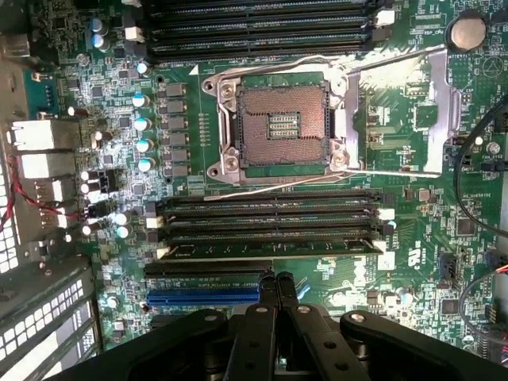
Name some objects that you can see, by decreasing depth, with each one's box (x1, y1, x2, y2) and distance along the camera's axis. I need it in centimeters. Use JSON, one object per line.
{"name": "blue PCIe slot", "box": [147, 287, 259, 306], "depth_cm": 21.6}
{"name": "black PCIe slot", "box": [144, 260, 273, 279], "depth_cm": 21.4}
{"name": "black PCIe slot", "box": [166, 226, 378, 245], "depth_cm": 21.3}
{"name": "black cable", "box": [459, 270, 508, 346], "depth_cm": 21.2}
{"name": "black PCIe slot", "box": [165, 217, 371, 235], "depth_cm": 21.0}
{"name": "silver cylindrical capacitor", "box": [82, 221, 102, 236], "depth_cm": 20.9}
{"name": "black PCIe slot", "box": [161, 204, 378, 221], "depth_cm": 20.6}
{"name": "silver cylindrical capacitor", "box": [80, 183, 101, 194], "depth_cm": 20.5}
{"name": "green computer motherboard", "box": [38, 0, 508, 356], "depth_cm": 20.4}
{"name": "silver cylindrical capacitor", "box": [138, 157, 156, 172], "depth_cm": 20.4}
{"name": "silver cylindrical capacitor", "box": [80, 171, 99, 182], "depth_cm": 20.3}
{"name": "silver cylindrical capacitor", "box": [136, 139, 154, 153], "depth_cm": 20.2}
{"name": "silver cylindrical capacitor", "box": [133, 117, 152, 132], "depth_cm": 19.9}
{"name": "silver cylindrical capacitor", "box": [94, 131, 113, 141], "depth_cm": 19.9}
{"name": "silver cylindrical capacitor", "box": [132, 93, 150, 108], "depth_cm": 19.8}
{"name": "silver cylindrical capacitor", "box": [67, 106, 89, 118], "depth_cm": 19.6}
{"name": "silver cylindrical capacitor", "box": [92, 34, 111, 52], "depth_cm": 19.6}
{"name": "silver cylindrical capacitor", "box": [90, 17, 109, 37], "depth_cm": 19.4}

